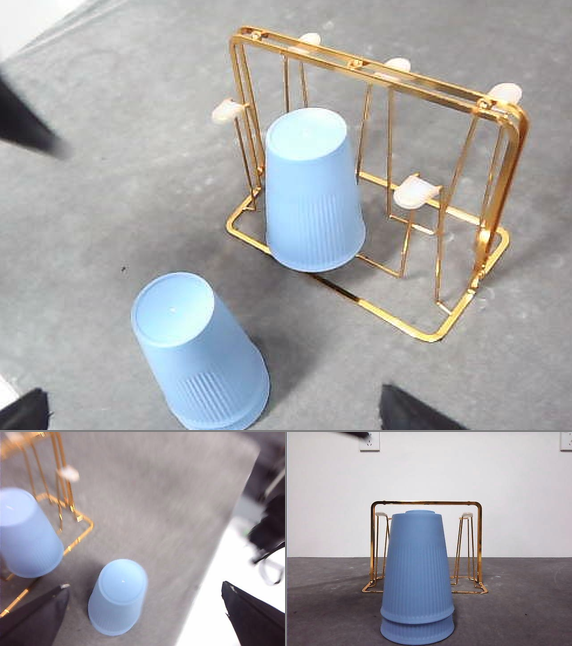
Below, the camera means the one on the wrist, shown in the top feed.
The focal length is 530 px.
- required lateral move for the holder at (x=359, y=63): Right.
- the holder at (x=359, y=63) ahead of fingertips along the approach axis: 279 mm.
